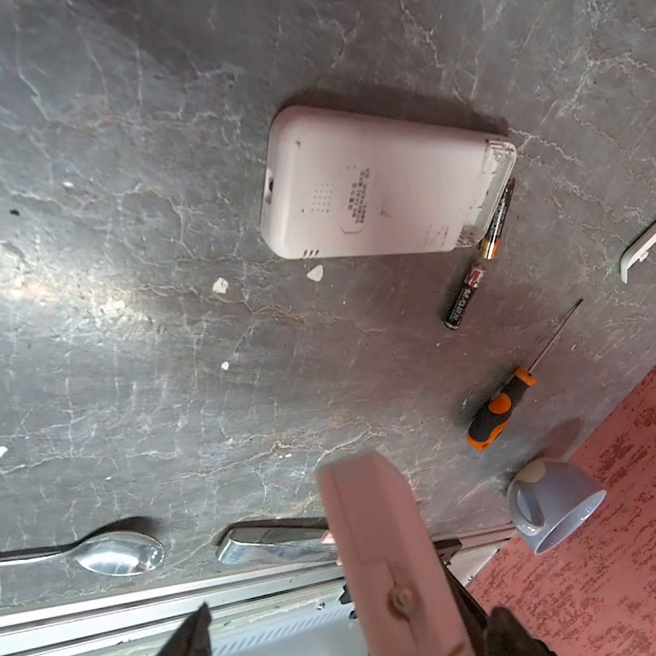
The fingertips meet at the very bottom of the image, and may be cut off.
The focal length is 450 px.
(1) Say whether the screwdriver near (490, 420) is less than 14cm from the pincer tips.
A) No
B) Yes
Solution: A) No
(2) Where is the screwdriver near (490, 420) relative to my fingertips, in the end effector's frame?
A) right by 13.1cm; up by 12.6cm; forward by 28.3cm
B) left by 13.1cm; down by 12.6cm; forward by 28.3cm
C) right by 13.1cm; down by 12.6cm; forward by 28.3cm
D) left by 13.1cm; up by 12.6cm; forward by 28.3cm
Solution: C) right by 13.1cm; down by 12.6cm; forward by 28.3cm
